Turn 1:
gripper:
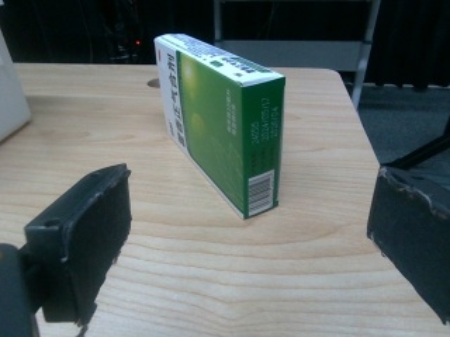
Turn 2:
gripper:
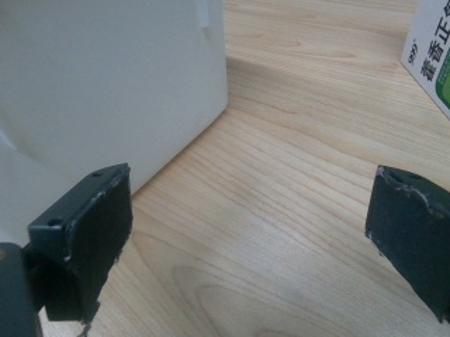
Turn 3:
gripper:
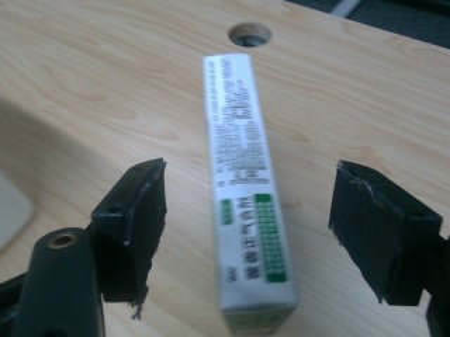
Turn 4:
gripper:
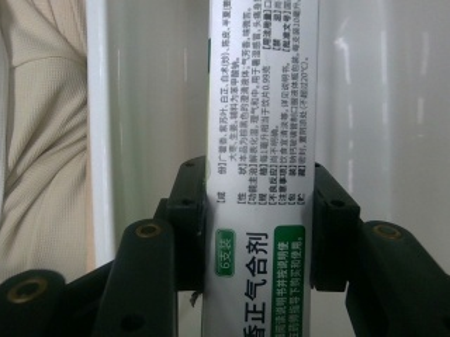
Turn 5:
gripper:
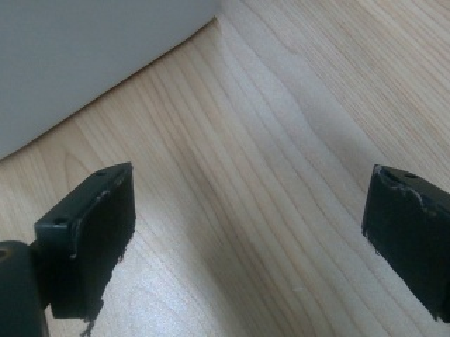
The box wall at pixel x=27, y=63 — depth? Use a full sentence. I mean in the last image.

The depth of the box wall at pixel x=27, y=63 is 0.114 meters.

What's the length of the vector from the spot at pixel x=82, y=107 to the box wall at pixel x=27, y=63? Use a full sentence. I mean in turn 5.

The 3D distance between the spot at pixel x=82, y=107 and the box wall at pixel x=27, y=63 comes to 0.041 meters.

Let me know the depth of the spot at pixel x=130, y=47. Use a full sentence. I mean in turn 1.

Relative to the camera, the spot at pixel x=130, y=47 sits at a depth of 1.747 meters.

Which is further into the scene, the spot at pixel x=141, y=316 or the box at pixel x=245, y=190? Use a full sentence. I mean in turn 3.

Of the spot at pixel x=141, y=316 and the box at pixel x=245, y=190, the one with the larger depth is the spot at pixel x=141, y=316.

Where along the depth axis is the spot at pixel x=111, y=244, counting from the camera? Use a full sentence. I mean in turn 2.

Measured from the camera, the spot at pixel x=111, y=244 is 0.080 meters away.

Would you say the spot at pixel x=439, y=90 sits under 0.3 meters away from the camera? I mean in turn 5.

yes

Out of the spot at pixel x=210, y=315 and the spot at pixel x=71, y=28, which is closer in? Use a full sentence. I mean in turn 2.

Depth-wise, of the spot at pixel x=210, y=315 and the spot at pixel x=71, y=28, the nearer is the spot at pixel x=71, y=28.

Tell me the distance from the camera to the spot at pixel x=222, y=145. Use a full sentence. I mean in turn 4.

The spot at pixel x=222, y=145 lies at roughly 0.080 meters from the camera.

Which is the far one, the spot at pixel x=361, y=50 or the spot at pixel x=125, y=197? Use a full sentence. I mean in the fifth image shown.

Measured from the camera, the farther of the spot at pixel x=361, y=50 and the spot at pixel x=125, y=197 is the spot at pixel x=361, y=50.

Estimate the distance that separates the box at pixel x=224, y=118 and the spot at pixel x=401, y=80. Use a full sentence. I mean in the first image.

In the real scene, the box at pixel x=224, y=118 and the spot at pixel x=401, y=80 are separated by 2.086 meters, point to point.

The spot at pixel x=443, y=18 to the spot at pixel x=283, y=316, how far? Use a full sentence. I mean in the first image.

The segment joining the spot at pixel x=443, y=18 and the spot at pixel x=283, y=316 has a length of 2.129 meters.

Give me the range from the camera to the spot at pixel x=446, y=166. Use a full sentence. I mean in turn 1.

The camera depth at the spot at pixel x=446, y=166 is 1.291 meters.

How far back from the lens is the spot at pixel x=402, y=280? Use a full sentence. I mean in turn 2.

Measured from the camera, the spot at pixel x=402, y=280 is 0.127 meters away.

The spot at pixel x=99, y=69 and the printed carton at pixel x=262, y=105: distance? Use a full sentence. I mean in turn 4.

The real-world distance between the spot at pixel x=99, y=69 and the printed carton at pixel x=262, y=105 is approximately 0.073 meters.

